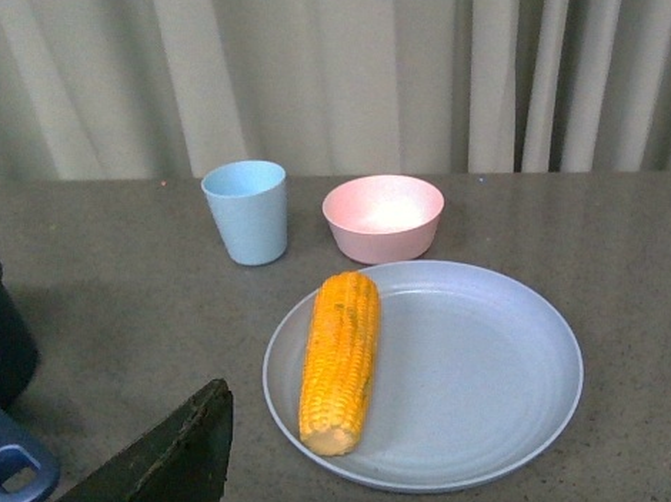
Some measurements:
How far in front of the end effector tip, along its axis, is the plate at (480, 364) in millimeters? Return JSON. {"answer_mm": 257}
Give the horizontal offset in the image from the fingertips to the plate at (480, 364). Give it in millimeters. Return JSON. Use signs: + is right. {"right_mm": 38}
Is the corn at (337, 375) beyond where the jaws end up after a 100mm advance along their pointing direction? Return JSON. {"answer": true}
